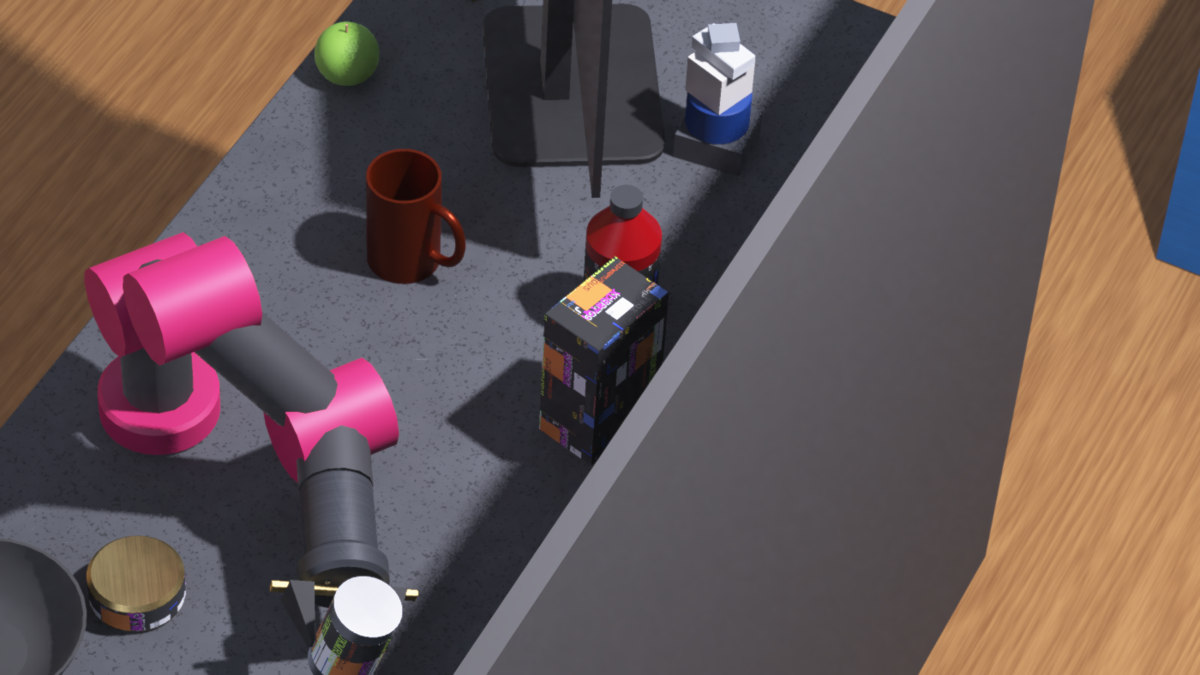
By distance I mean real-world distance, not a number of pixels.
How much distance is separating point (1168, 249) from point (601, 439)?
1.465 meters

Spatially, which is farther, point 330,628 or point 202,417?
point 202,417

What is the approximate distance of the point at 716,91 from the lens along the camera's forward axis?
354.9cm

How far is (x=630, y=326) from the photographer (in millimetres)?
3272

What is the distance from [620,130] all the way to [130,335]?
24.69 inches

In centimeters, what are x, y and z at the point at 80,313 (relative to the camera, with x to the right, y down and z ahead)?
(-63.3, -2.9, 450.9)

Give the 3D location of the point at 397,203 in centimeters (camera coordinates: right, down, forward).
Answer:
(-18.7, -12.4, 342.2)

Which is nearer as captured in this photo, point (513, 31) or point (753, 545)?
point (753, 545)

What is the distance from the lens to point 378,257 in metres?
3.490

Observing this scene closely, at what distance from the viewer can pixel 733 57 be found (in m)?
3.530

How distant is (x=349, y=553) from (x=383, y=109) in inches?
26.28

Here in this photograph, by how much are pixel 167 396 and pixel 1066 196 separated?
1.712 metres

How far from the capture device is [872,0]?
16.189ft

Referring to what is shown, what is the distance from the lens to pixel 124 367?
3.316m

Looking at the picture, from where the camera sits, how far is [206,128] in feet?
15.505

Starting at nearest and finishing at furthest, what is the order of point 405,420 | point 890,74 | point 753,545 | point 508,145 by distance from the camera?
1. point 890,74
2. point 753,545
3. point 405,420
4. point 508,145

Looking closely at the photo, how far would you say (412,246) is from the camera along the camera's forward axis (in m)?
3.467
